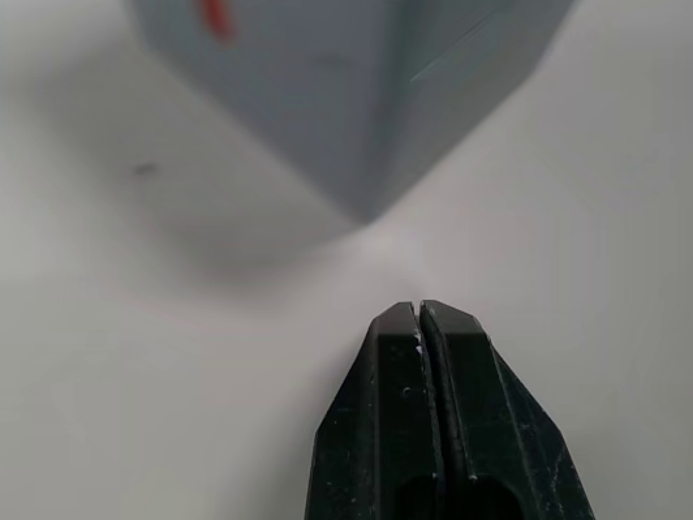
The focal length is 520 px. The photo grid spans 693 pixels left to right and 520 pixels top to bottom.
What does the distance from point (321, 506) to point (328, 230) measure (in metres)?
0.072

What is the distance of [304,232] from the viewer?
119 millimetres

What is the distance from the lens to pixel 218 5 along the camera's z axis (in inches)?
4.00

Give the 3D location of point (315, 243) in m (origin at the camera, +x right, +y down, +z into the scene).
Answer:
(-0.007, -0.004, 0.118)

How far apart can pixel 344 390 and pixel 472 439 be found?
0.019 m

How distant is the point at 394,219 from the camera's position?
12.1cm

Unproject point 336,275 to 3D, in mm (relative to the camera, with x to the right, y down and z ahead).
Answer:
(-2, 4, 115)

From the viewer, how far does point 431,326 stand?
7.9 centimetres

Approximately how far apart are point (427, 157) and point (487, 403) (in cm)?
7.1

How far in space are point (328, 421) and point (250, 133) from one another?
8.2 centimetres

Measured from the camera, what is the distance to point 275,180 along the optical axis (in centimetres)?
12.4

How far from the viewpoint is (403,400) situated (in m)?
0.065

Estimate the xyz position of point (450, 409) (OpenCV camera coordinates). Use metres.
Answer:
(0.013, 0.019, 0.064)

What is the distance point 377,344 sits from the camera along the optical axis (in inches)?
2.92

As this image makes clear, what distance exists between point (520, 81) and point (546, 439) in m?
0.111

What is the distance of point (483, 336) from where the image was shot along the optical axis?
75mm

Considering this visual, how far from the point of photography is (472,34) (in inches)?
3.47
